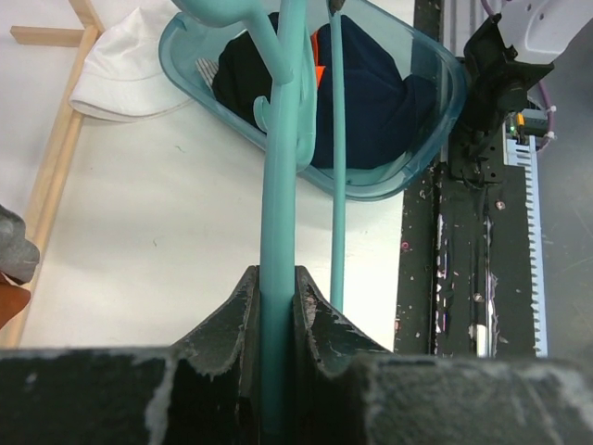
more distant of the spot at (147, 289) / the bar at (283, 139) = The spot at (147, 289)
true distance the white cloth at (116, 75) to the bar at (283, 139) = 52 cm
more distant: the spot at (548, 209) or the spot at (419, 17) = The spot at (419, 17)
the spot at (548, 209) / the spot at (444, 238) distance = 15 cm
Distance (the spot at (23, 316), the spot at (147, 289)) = 15 cm
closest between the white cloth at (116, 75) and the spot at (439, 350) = The spot at (439, 350)
